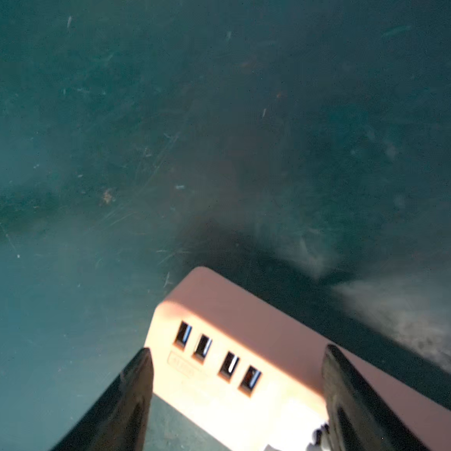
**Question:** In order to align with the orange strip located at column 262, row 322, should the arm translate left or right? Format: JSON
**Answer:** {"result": "right"}

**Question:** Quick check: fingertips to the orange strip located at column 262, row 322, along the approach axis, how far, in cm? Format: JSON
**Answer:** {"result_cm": 1.5}

